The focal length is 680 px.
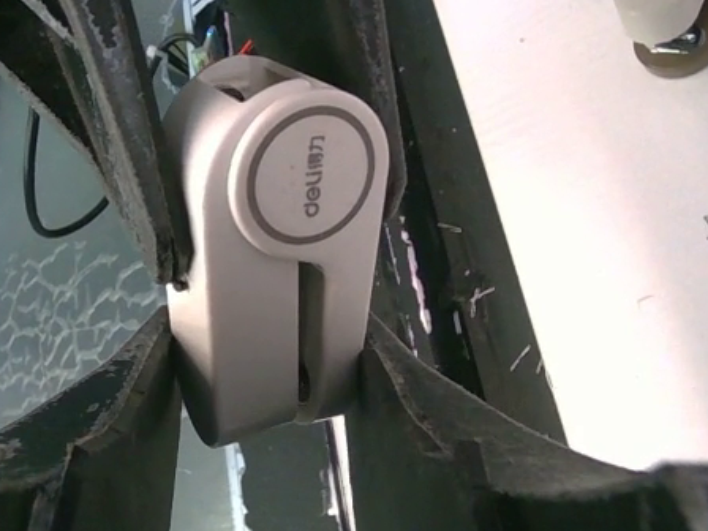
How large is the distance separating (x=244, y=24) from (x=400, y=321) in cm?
18.0

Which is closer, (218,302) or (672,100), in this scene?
(218,302)

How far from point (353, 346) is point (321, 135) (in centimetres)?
3.9

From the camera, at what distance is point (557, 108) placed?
0.275 m

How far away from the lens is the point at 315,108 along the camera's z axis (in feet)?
0.303

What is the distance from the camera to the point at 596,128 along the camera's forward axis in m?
0.263

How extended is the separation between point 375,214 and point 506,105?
200 millimetres

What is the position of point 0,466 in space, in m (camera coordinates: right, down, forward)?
(-0.035, 0.020, 0.064)

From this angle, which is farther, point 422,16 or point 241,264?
point 422,16

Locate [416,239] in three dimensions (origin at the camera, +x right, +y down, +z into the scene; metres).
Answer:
(0.026, -0.012, 0.305)

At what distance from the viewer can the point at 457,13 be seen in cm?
31.3

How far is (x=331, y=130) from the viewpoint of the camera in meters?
0.095

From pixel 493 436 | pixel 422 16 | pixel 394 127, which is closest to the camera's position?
pixel 493 436

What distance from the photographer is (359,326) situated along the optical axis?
0.115m

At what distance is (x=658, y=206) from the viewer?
0.245 meters

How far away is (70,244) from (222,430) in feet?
1.355

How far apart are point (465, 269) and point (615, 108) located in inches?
3.44

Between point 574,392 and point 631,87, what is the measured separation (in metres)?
0.112

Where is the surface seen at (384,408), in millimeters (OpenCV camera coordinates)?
(4, 20, 97)

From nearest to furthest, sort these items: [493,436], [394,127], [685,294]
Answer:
[493,436] → [394,127] → [685,294]

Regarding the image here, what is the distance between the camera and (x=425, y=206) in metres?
0.316

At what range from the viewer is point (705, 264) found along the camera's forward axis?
233 millimetres

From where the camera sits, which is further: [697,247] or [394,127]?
[697,247]
